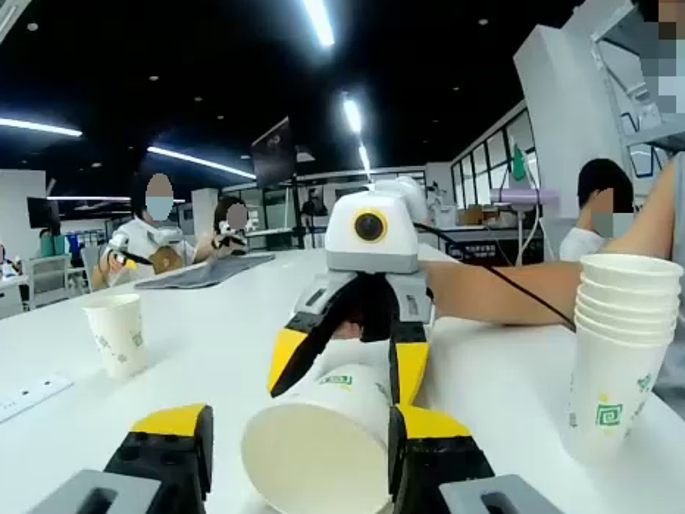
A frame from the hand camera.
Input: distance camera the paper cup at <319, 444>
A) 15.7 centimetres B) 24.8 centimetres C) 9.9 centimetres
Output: C) 9.9 centimetres
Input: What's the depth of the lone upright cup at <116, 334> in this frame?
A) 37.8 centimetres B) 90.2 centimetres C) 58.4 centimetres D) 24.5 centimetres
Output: D) 24.5 centimetres
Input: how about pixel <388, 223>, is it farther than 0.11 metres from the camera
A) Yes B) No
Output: A) Yes
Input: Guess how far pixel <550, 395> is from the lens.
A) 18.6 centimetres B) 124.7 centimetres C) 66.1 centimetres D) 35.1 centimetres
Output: A) 18.6 centimetres
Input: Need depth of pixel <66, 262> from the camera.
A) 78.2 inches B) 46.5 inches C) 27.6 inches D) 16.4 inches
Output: A) 78.2 inches
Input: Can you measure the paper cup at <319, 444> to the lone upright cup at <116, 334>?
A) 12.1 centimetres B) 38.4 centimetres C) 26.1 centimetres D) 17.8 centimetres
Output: C) 26.1 centimetres
